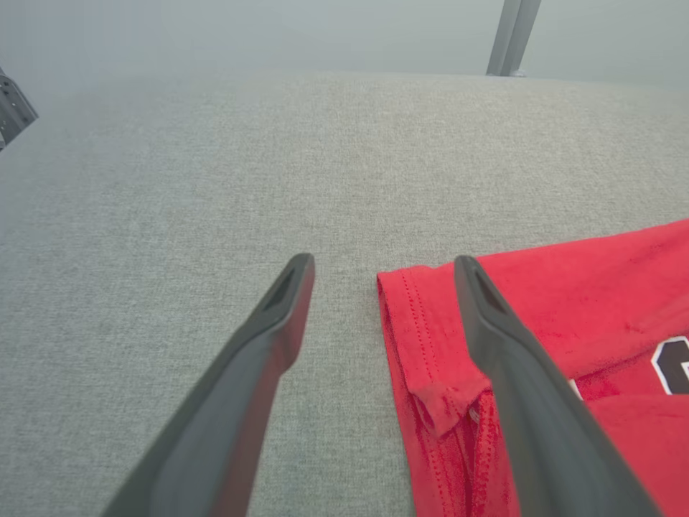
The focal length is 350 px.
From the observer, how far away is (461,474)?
0.504 ft

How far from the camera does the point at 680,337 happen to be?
18.0 cm

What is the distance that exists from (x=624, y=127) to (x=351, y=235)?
295 mm

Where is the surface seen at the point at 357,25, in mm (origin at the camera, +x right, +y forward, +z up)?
(25, 623, 433)

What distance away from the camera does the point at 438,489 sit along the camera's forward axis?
15.4 cm

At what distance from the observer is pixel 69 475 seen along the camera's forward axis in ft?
0.552

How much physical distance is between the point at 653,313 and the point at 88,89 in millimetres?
557

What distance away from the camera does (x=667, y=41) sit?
0.614 meters

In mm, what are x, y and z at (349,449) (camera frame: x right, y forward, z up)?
(3, 168, -90)

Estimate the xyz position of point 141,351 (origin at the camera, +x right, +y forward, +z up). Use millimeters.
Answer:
(-109, 197, -50)

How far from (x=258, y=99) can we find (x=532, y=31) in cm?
60.4

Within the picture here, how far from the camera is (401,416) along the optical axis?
17.1cm

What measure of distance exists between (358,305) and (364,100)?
0.757ft

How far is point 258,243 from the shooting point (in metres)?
0.233

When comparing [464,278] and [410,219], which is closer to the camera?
[464,278]

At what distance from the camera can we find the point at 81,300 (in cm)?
21.8

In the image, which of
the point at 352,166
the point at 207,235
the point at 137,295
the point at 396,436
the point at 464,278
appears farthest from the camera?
the point at 352,166

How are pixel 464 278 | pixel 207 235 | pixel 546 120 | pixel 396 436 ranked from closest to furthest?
pixel 464 278 < pixel 396 436 < pixel 207 235 < pixel 546 120

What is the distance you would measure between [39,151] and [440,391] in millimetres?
395

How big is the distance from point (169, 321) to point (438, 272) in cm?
15.6

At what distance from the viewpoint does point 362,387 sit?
0.181 meters

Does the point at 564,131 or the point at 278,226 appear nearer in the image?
the point at 278,226

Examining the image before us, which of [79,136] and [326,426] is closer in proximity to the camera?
[326,426]
